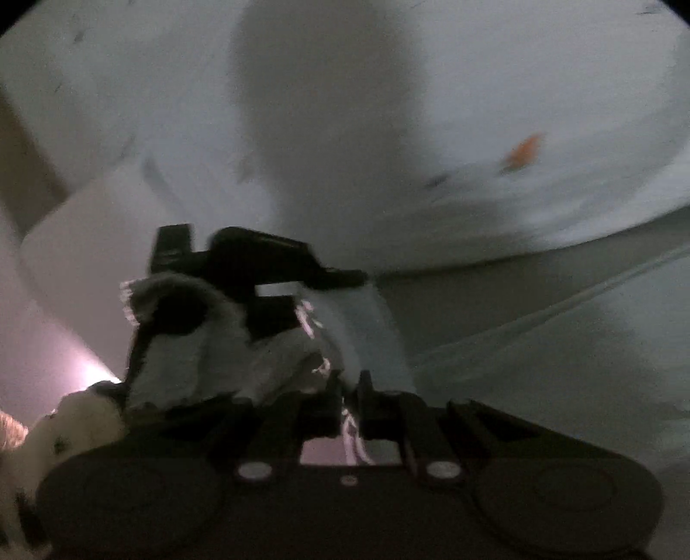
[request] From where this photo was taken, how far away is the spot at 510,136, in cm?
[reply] 34.5 cm or so.
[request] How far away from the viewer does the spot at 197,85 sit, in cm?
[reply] Maybe 50.3 cm.
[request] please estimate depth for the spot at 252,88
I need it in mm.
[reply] It's roughly 464 mm from the lens.
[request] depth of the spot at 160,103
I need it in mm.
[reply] 561 mm.
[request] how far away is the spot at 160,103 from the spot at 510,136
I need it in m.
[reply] Looks like 0.735 m.
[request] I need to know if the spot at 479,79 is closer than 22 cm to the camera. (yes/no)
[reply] No.
